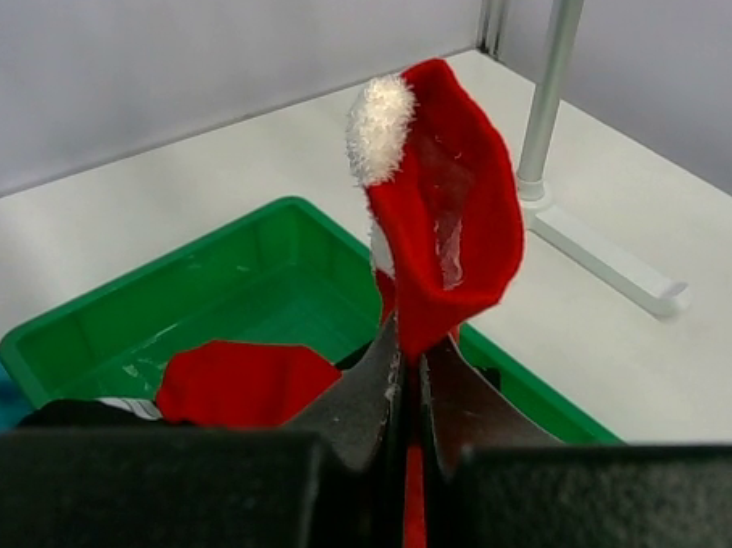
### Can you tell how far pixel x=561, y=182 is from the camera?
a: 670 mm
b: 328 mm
a: 670 mm

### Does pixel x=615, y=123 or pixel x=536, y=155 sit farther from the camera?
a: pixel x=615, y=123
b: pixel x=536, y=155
a: pixel x=615, y=123

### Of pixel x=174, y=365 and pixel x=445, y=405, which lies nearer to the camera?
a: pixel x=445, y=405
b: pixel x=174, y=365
a: pixel x=445, y=405

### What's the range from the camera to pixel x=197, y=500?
34 mm.

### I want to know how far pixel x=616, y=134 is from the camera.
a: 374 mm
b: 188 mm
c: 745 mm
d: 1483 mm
c: 745 mm

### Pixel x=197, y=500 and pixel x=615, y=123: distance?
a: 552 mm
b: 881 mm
b: 881 mm

